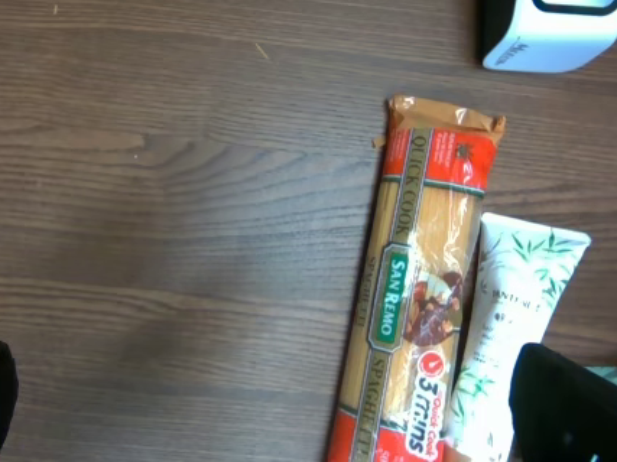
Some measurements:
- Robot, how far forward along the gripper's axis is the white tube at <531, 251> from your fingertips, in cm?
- 23.7 cm.
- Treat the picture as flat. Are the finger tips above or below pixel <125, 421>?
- Above.
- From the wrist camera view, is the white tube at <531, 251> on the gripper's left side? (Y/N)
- N.
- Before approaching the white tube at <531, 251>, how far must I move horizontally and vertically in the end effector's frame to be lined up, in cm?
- 21.1 cm to the right / 12.0 cm down.
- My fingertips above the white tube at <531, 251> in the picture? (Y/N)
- N.
